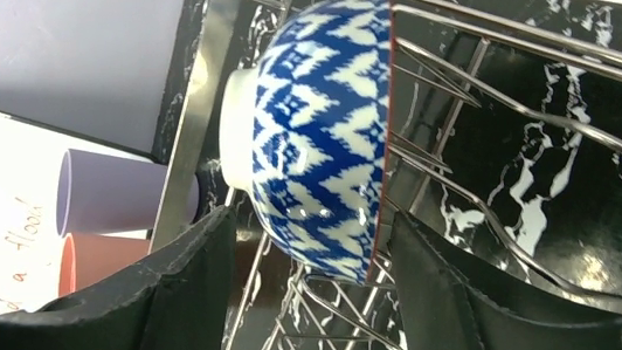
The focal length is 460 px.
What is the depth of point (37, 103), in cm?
56.7
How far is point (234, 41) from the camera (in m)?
0.452
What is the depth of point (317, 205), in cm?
12.5
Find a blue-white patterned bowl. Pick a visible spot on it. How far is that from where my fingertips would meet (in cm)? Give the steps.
Where the fingertips would meet: pixel (308, 217), depth ≈ 14.9 cm
Blue-white patterned bowl: pixel (303, 129), depth ≈ 12.2 cm
Ahead = object depth - fingertip depth = 12.2 - 14.9 = -2.7 cm
Right of the fingertips ≈ -0.1 cm
Down from the fingertips ≈ -2.7 cm
Total distance = √(ahead² + right² + down²) = √((-2.7)² + (-0.1)² + (-2.7)²) = 3.8 cm
